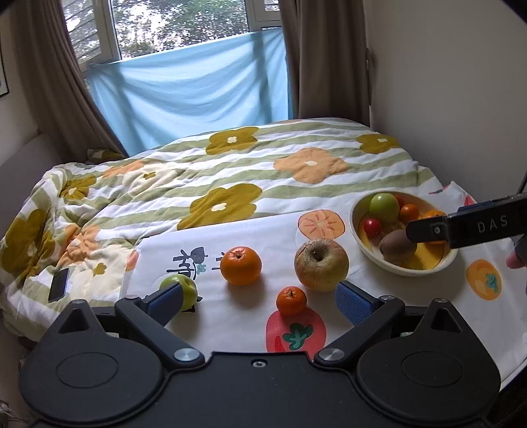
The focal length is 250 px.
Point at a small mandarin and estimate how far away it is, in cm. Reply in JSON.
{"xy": [291, 300], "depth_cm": 29.3}
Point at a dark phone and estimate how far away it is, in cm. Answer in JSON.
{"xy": [58, 284], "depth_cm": 61.0}
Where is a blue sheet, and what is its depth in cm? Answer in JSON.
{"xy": [191, 92], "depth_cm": 136.7}
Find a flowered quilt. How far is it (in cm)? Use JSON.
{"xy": [230, 171], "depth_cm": 96.9}
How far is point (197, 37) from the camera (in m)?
1.155
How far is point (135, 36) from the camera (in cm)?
104.6
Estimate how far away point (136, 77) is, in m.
1.213
